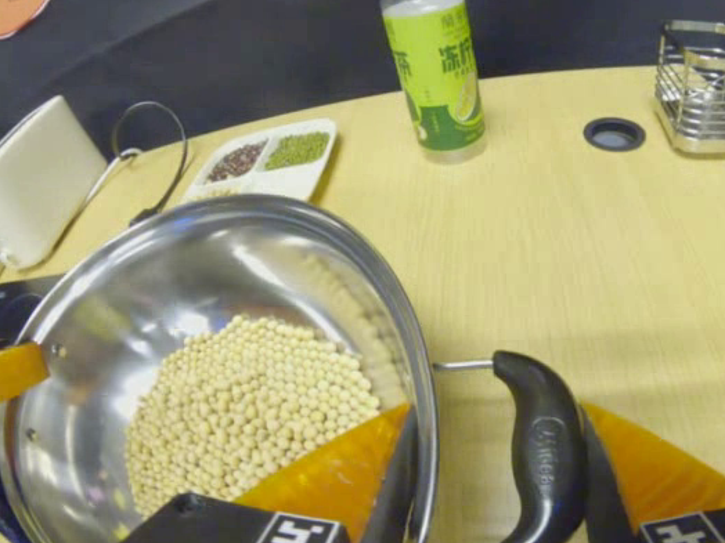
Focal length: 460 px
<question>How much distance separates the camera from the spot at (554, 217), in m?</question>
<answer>0.291</answer>
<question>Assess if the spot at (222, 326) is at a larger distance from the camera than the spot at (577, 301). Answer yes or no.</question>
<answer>Yes.</answer>
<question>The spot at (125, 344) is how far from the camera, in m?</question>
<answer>0.271</answer>
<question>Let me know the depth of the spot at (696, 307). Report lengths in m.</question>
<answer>0.204</answer>
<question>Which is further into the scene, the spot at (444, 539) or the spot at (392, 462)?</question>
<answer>spot at (444, 539)</answer>
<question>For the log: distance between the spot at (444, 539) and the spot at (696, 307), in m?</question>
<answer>0.201</answer>
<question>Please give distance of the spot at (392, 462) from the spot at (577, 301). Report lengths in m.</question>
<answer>0.179</answer>
